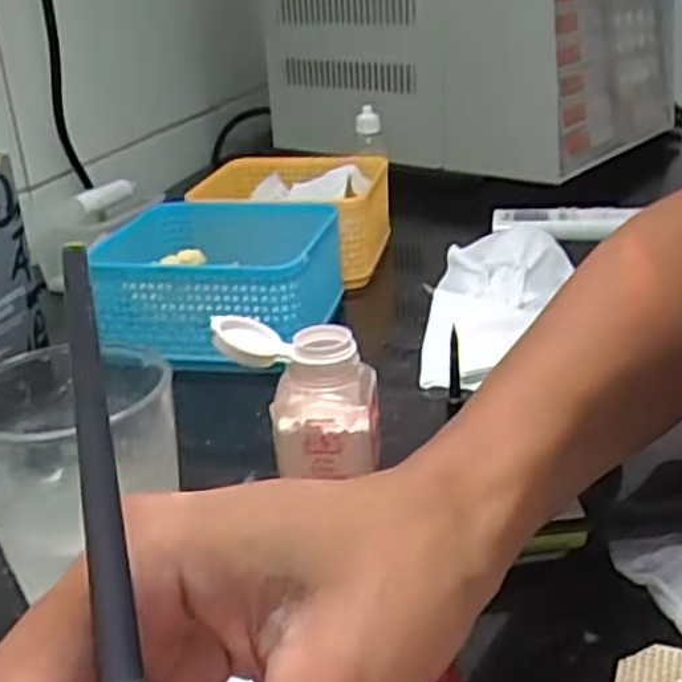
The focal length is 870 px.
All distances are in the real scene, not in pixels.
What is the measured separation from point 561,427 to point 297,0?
31.50 inches

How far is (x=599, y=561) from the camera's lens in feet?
1.062

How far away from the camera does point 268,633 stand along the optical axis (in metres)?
0.176

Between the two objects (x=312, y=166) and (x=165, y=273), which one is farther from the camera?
(x=312, y=166)

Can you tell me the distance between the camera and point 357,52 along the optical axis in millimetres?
893

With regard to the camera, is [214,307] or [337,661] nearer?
[337,661]

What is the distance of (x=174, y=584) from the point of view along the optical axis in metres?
0.175

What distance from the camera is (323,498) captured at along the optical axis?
0.661 feet

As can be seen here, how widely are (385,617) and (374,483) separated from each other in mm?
39

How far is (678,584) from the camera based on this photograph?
31.2cm

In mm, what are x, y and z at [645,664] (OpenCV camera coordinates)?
(96, 102, 268)

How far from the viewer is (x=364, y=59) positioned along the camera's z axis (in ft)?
2.923

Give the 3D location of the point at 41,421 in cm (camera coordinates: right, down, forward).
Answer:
(-10.5, 2.8, 31.2)

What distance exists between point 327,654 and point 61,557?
0.139 m

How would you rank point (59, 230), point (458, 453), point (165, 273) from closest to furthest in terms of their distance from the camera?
point (458, 453) < point (165, 273) < point (59, 230)

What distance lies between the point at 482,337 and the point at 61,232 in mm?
335

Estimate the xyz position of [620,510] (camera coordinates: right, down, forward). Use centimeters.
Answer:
(10.8, 6.5, 33.0)

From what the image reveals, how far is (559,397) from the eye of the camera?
0.256 metres

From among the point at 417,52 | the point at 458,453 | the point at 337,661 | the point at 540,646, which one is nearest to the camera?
the point at 337,661

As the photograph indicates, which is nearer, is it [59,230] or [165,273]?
[165,273]

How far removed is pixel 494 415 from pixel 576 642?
0.327ft

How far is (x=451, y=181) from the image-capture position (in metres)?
0.885

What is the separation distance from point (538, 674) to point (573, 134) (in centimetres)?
64.3
